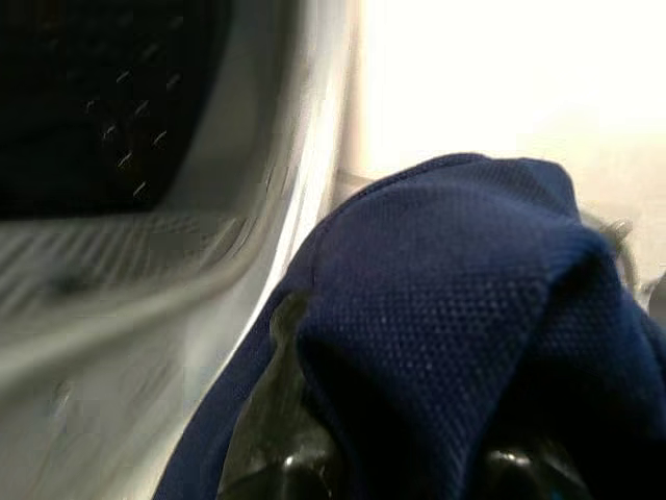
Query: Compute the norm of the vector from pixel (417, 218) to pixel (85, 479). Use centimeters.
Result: 17.2 centimeters
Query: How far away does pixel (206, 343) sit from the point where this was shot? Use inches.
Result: 9.1 inches
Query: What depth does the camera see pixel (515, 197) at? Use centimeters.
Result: 7.0 centimeters
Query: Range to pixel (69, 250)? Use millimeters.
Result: 198 millimeters
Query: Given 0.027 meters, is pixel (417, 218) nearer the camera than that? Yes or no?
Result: no
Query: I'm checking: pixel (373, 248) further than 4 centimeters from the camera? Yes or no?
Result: yes
